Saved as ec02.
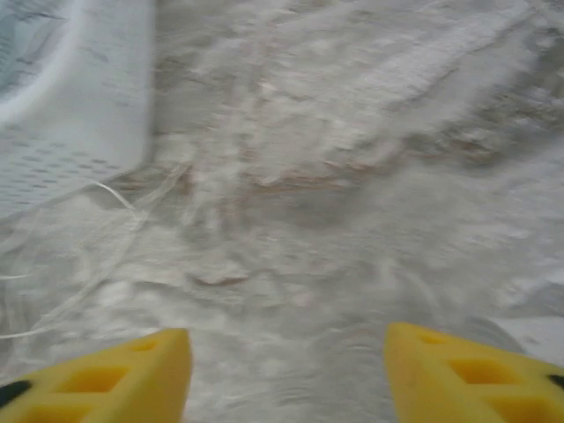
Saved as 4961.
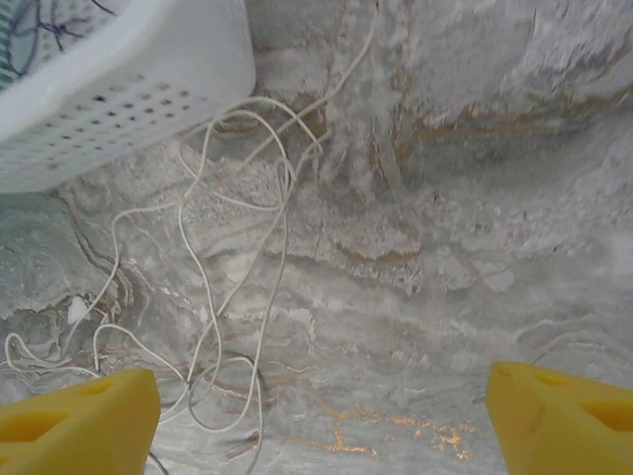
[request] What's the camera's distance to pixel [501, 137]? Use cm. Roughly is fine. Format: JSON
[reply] {"result_cm": 17}
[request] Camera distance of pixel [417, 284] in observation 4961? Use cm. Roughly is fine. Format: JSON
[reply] {"result_cm": 17}
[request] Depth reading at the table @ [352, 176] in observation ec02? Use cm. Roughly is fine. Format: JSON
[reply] {"result_cm": 20}
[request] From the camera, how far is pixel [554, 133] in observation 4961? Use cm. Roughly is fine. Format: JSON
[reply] {"result_cm": 16}
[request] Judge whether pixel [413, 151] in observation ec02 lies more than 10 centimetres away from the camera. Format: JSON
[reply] {"result": true}
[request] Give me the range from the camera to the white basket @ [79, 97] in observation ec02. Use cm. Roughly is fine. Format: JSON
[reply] {"result_cm": 18}
